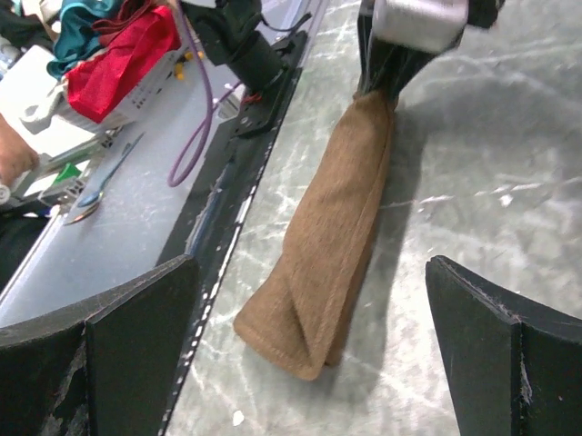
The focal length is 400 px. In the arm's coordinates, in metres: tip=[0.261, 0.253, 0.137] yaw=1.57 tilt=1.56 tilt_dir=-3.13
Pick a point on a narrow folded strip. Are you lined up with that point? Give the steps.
Narrow folded strip: pixel (336, 235)
Going straight down, the gripper lands at: (429, 365)
Error right in the image ≈ -0.040 m
Error up in the image ≈ 0.086 m
Image right, in the arm's axes = (cos(yaw), sin(yaw)) = (cos(1.57), sin(1.57)) = (0.001, 1.000)
Image up, in the arm's axes = (-sin(yaw), cos(yaw)) = (-1.000, 0.001)
Move = error right * image right + error up * image up = -0.040 * (0.001, 1.000) + 0.086 * (-1.000, 0.001) = (-0.086, -0.040) m
New position = tip + move = (0.261, 0.253) + (-0.086, -0.040) = (0.175, 0.213) m
Distance to move = sqrt((-0.086)^2 + (-0.040)^2) = 0.095 m
Lined up (within 0.02 m)? 0.095 >= 0.02, so no
